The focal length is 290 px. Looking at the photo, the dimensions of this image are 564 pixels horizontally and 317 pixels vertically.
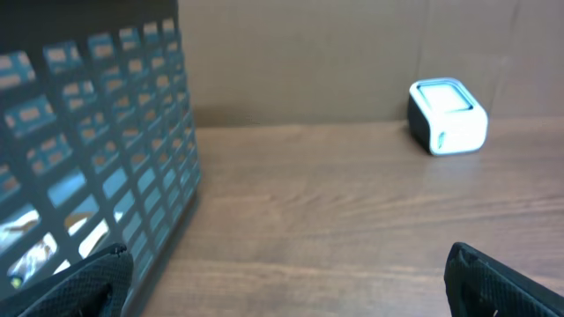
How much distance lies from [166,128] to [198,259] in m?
0.15

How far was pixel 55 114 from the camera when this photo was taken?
0.16 metres

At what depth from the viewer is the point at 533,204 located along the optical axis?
0.35 metres

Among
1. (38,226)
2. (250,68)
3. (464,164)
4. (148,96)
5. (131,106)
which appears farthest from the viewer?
(250,68)

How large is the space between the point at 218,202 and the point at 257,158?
0.428 feet

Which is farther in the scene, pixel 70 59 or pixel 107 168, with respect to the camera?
pixel 107 168

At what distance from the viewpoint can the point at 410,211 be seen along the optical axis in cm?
36.1

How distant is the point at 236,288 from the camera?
28.9 cm

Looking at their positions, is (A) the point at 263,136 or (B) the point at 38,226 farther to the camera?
(A) the point at 263,136

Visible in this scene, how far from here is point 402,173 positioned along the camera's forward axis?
0.44 meters

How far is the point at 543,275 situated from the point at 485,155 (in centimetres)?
23.1

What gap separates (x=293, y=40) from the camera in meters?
0.56

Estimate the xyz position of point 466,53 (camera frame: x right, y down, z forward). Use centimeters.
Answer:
(33.7, -19.5, 52.1)

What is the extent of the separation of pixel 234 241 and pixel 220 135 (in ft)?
1.08

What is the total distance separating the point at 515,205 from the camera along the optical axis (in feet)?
1.15

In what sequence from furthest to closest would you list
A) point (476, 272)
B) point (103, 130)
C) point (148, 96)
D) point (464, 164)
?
point (464, 164) > point (148, 96) > point (103, 130) > point (476, 272)

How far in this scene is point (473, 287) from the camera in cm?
8.0

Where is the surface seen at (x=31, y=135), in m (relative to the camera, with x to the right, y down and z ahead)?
(-0.130, -0.012, 0.146)

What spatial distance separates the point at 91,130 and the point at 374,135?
47.7 cm

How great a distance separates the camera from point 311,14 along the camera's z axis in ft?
1.73

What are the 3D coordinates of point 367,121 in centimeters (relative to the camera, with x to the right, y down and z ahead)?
(17.9, -8.0, 61.2)

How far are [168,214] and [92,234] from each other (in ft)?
0.38

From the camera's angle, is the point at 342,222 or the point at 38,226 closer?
the point at 38,226
